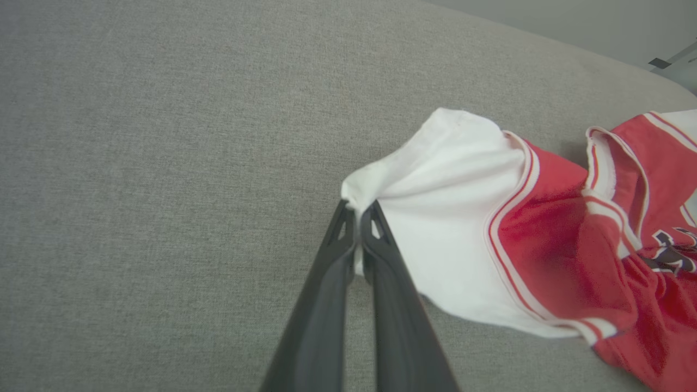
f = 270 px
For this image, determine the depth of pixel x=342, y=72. Close to 23.5 cm.
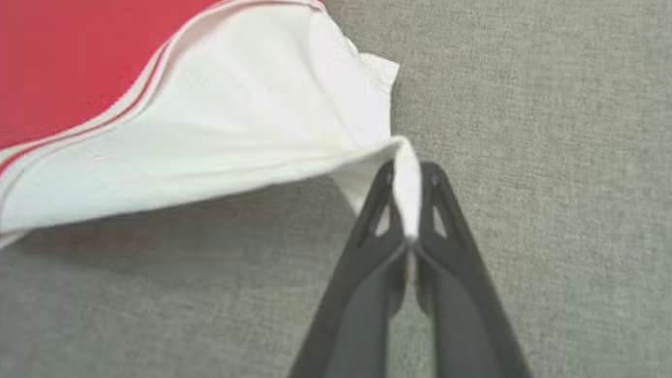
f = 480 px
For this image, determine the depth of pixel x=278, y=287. Close to 17.5 cm.
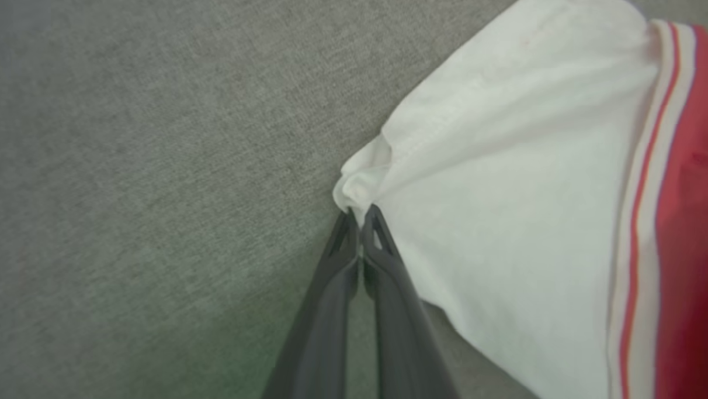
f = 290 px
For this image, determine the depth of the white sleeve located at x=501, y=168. Close to 10.5 cm.
